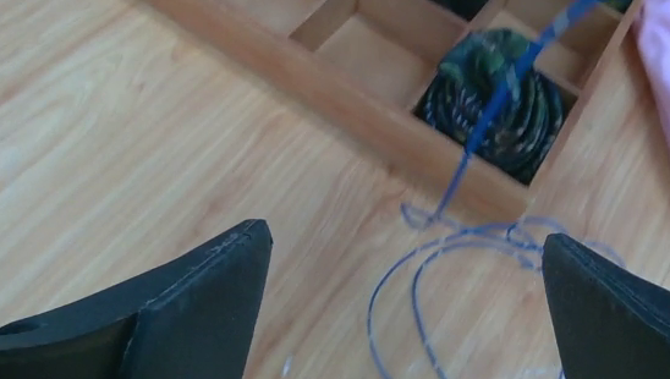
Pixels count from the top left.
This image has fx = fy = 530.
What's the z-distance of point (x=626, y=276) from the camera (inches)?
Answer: 4 inches
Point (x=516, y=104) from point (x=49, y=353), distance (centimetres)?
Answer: 28 centimetres
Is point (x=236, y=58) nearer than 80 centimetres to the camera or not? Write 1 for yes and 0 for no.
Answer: 1
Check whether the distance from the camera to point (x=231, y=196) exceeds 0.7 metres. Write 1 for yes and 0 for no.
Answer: 0
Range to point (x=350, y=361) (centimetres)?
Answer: 29 centimetres
